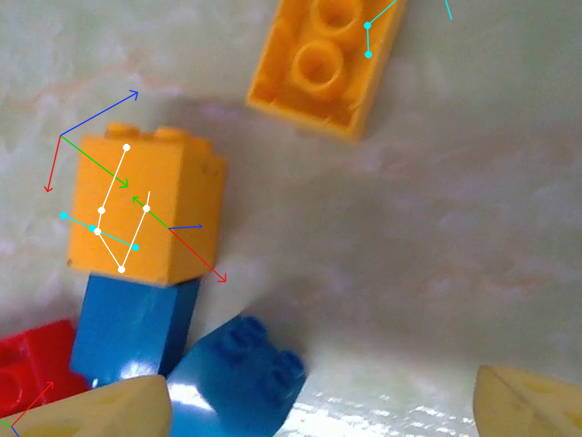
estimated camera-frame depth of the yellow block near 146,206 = 0.118 metres
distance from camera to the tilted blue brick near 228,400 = 0.120 metres
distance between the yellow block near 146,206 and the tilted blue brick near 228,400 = 0.058 metres
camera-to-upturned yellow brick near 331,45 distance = 0.120 metres
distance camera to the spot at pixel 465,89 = 0.129 metres
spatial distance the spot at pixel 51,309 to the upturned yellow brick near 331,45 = 0.137 metres
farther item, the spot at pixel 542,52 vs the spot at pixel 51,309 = The spot at pixel 51,309
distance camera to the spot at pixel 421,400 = 0.132 metres
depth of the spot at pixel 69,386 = 0.146 metres
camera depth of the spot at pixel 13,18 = 0.166 metres
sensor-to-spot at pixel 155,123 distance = 0.153 metres
